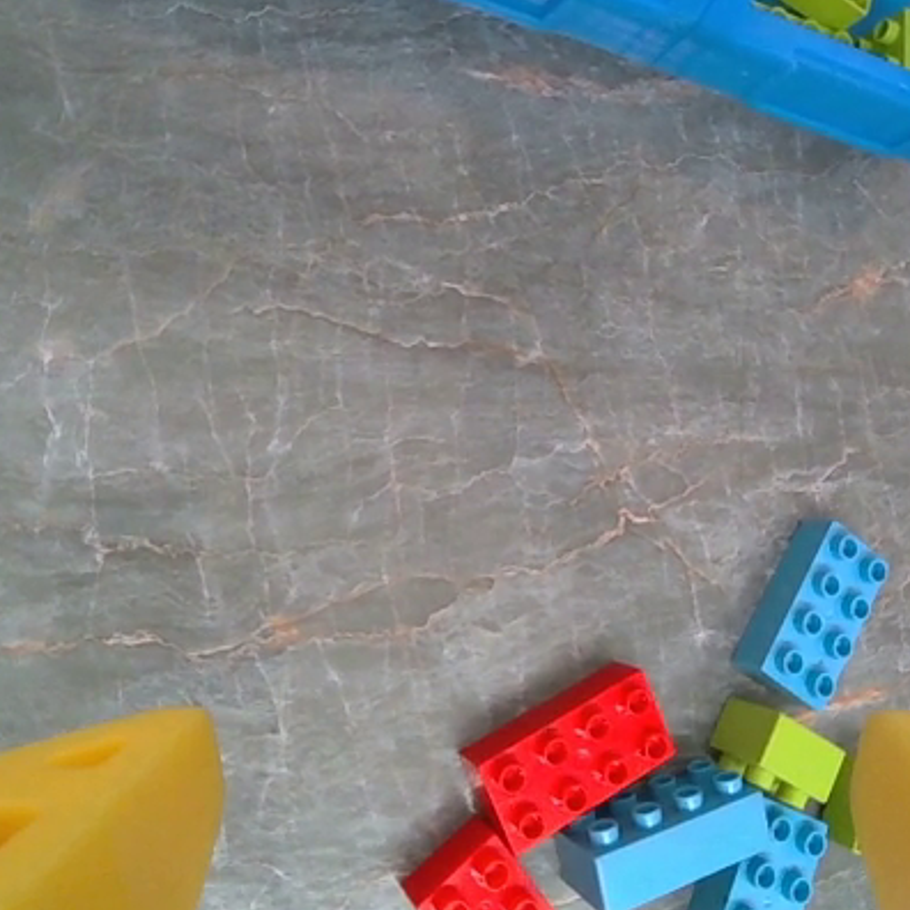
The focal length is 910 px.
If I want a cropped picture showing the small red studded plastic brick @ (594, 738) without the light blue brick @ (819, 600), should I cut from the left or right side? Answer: right
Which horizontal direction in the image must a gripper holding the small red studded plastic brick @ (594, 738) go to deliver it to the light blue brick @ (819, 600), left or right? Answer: right
